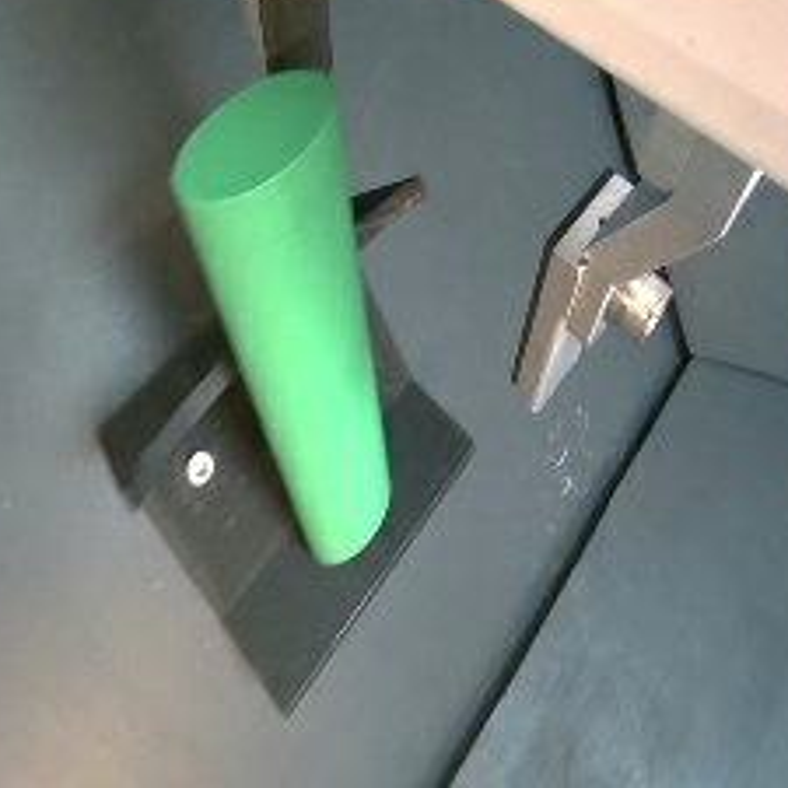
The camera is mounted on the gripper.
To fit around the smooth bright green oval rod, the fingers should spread 4 centimeters.
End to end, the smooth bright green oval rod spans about 15 centimeters.
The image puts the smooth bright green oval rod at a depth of 12 centimeters.
